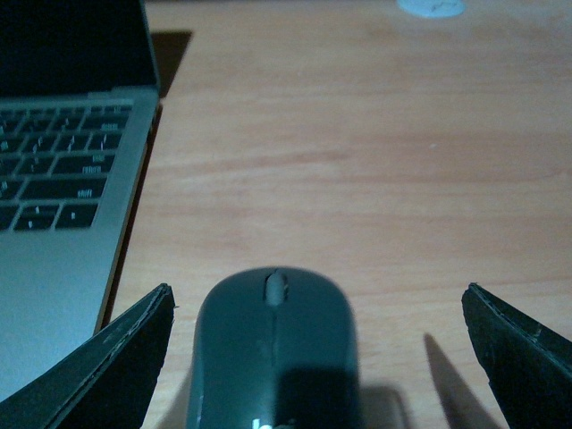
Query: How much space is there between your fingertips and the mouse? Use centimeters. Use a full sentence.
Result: The mouse lies roughly 2.0 cm from the fingertips.
